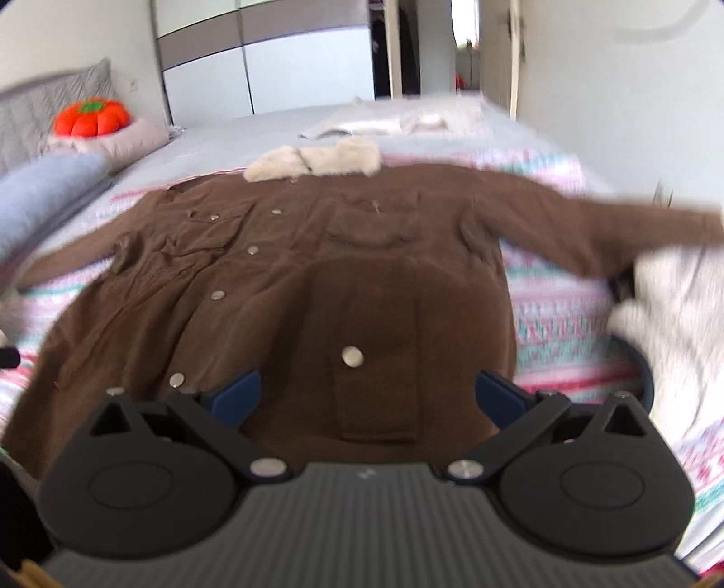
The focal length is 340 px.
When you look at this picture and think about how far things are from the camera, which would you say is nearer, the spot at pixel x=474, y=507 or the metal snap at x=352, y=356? It looks like the spot at pixel x=474, y=507 is nearer.
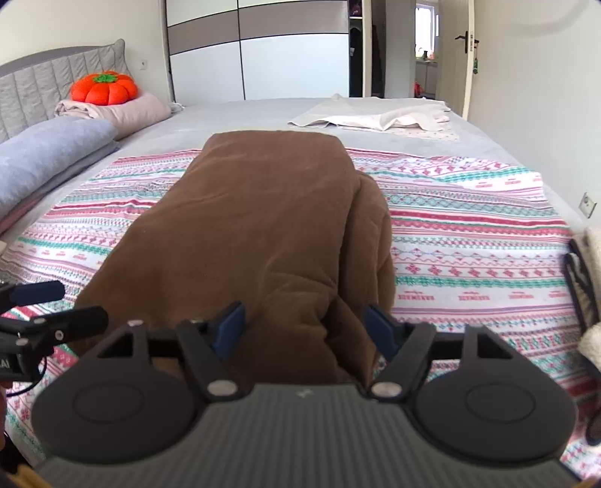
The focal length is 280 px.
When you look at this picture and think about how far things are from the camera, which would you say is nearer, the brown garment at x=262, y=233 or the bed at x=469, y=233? It looks like the brown garment is nearer.
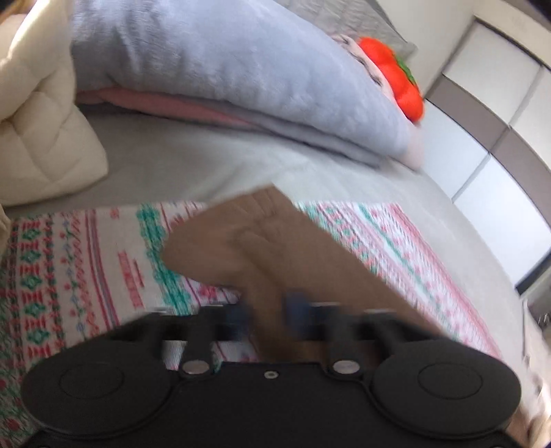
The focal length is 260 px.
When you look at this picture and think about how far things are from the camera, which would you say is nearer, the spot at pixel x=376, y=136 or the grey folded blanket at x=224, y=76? It looks like the grey folded blanket at x=224, y=76 is nearer.
